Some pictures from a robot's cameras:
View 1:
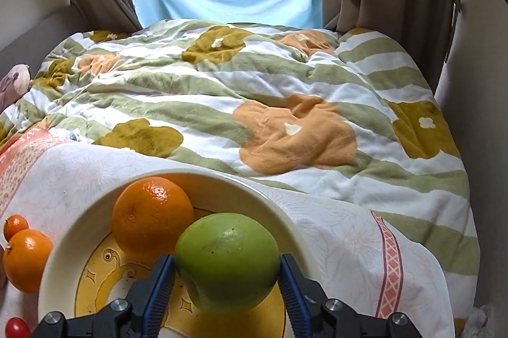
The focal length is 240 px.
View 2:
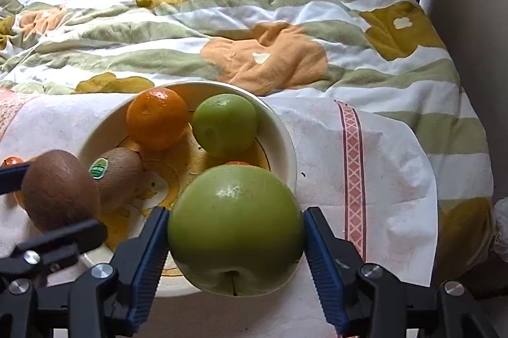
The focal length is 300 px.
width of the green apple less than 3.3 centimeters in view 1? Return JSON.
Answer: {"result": false}
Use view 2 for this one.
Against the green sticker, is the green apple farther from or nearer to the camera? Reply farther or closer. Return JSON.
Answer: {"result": "closer"}
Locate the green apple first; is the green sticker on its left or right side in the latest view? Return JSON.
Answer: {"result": "left"}
